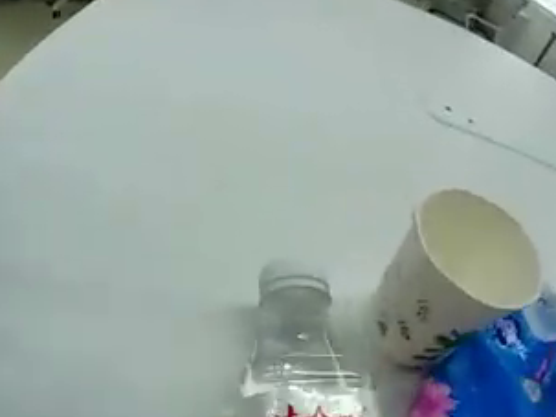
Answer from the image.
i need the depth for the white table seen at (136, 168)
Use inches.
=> 9.8 inches or so.
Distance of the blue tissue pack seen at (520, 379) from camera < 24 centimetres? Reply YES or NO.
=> YES
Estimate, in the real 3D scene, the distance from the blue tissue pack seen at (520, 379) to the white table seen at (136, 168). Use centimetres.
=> Around 26.7 centimetres, point to point.
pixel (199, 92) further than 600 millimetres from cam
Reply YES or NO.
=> NO
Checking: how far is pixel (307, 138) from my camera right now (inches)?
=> Its depth is about 12.4 inches.
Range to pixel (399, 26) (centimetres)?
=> About 66.8 centimetres from the camera.
